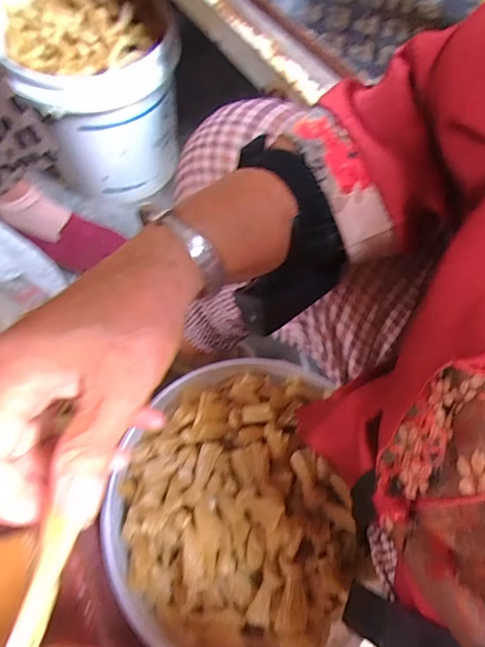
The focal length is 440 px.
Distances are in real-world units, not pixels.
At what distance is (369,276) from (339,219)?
0.091 meters

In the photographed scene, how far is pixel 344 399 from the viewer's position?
339mm

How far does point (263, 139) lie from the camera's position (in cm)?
24.4

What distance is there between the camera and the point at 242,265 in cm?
21.8

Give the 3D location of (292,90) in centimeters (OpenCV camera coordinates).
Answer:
(4.9, -23.1, 43.9)

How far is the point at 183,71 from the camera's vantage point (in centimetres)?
76.4

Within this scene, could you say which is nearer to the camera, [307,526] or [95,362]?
[95,362]

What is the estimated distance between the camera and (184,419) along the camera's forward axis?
41.4 cm

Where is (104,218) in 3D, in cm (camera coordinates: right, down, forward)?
(-25.1, -19.1, 79.9)

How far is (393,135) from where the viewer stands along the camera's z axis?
0.228 m

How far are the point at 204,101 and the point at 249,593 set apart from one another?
31.34 inches

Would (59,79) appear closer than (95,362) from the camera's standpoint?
No

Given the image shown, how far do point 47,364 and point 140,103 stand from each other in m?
0.560

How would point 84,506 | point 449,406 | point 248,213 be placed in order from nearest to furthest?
point 84,506
point 248,213
point 449,406

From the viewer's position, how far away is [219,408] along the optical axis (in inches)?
16.16

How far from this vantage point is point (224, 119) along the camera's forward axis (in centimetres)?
29.1

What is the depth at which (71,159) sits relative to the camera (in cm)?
68.6

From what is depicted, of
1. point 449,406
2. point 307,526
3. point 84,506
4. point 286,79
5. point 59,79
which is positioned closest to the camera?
point 84,506

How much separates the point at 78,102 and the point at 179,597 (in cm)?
59.1

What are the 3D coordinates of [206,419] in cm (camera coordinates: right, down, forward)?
(-3.3, 8.8, 40.2)

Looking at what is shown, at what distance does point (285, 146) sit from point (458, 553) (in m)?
0.226

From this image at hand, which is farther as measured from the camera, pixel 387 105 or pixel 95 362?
pixel 387 105

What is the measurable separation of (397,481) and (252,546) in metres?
0.183
